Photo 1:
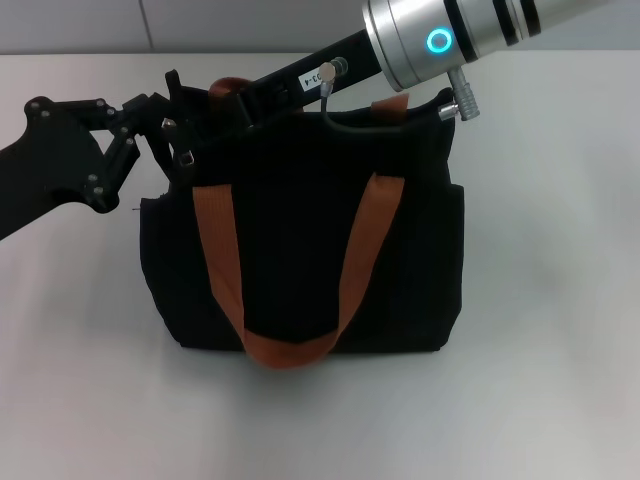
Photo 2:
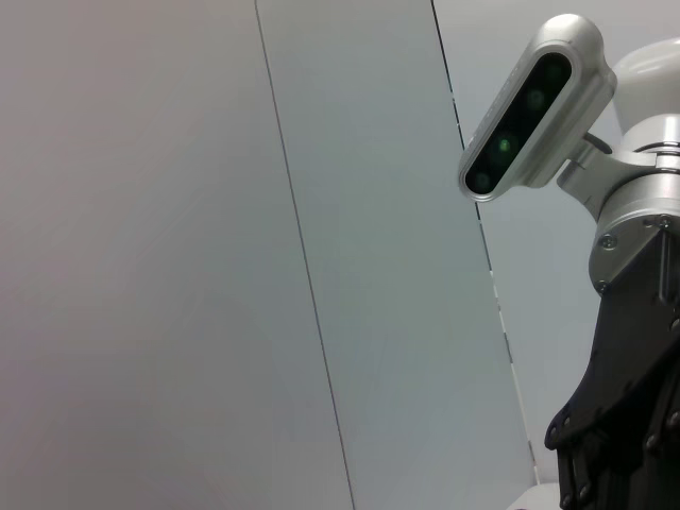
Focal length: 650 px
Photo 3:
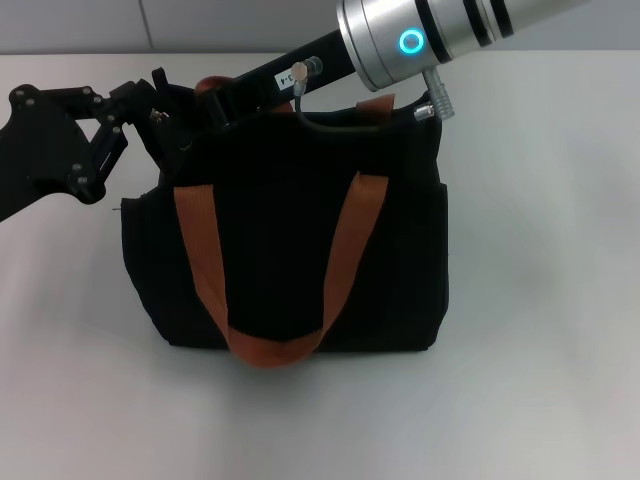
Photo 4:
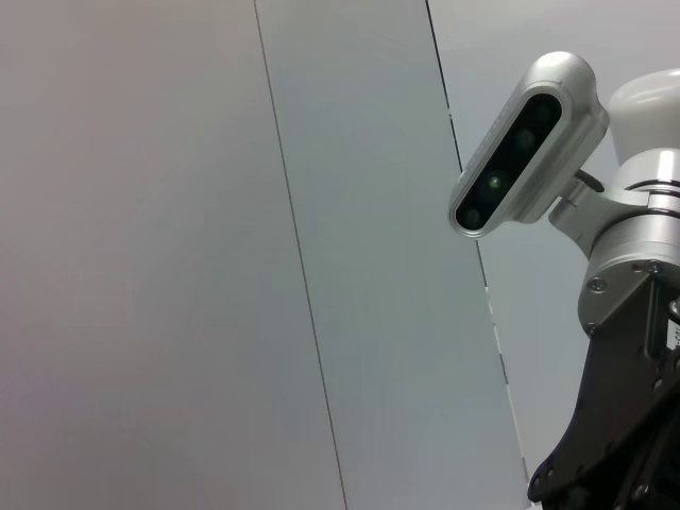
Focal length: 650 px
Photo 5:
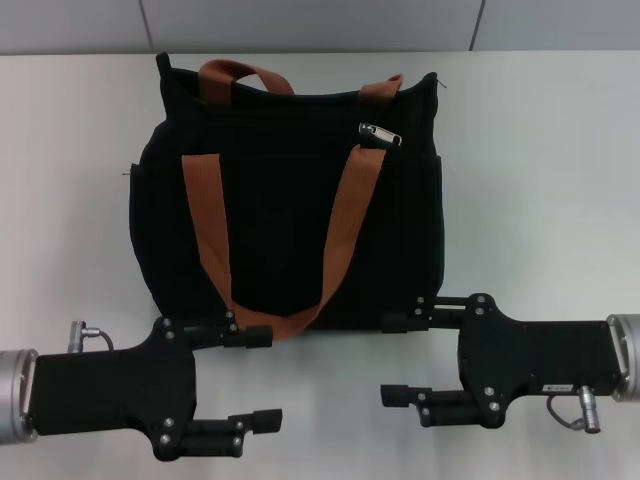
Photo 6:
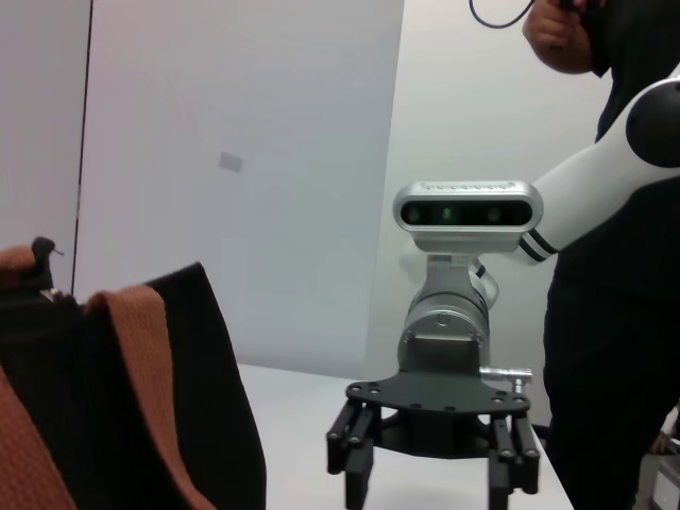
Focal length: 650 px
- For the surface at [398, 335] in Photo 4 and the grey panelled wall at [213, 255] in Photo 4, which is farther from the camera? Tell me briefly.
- It would be the surface at [398, 335] in Photo 4.
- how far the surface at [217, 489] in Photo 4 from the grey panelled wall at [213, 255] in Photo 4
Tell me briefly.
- The distance is about 7.9 inches.
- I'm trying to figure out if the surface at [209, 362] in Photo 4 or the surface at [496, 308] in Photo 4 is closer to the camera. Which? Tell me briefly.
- Should be the surface at [209, 362] in Photo 4.
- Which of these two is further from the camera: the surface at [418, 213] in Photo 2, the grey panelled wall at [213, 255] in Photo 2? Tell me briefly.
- The surface at [418, 213] in Photo 2 sits farther back.
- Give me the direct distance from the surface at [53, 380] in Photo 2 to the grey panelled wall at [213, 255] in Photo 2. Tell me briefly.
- Around 6.8 inches, point to point.
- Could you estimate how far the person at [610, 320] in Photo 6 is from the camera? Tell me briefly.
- 36.2 inches from the camera.
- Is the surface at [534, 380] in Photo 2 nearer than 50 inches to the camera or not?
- Yes
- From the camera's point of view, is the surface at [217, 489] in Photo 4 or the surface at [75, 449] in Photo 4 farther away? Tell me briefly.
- The surface at [217, 489] in Photo 4 sits farther back.
